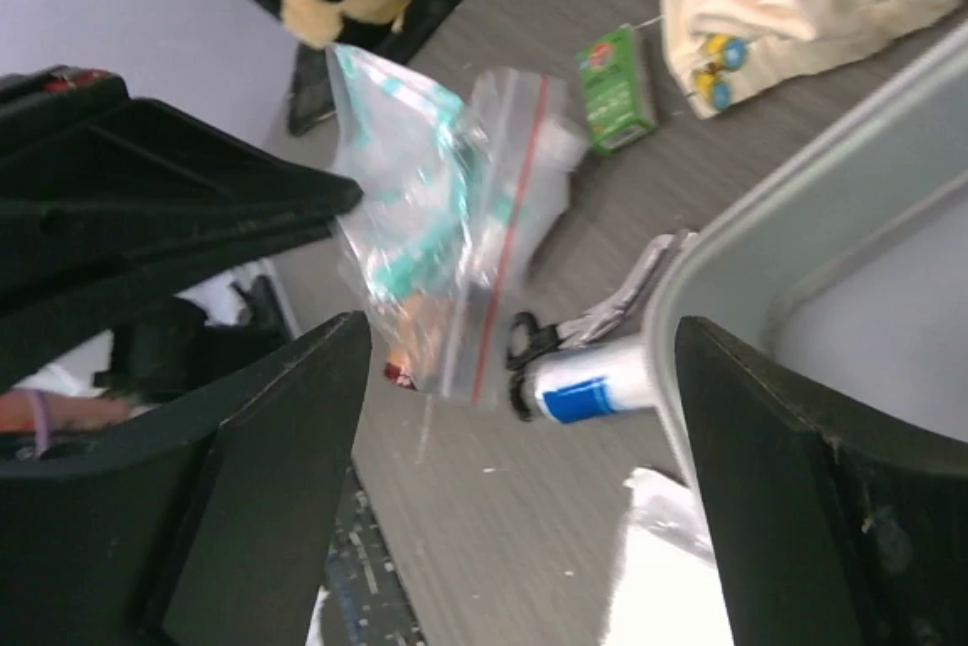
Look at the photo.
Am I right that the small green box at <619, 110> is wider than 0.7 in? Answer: Yes.
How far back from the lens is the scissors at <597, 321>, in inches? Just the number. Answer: 13.7
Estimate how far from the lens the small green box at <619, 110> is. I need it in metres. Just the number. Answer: 0.339
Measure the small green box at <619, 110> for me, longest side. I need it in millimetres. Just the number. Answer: 61
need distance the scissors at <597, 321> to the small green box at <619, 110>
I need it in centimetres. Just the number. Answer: 11.0
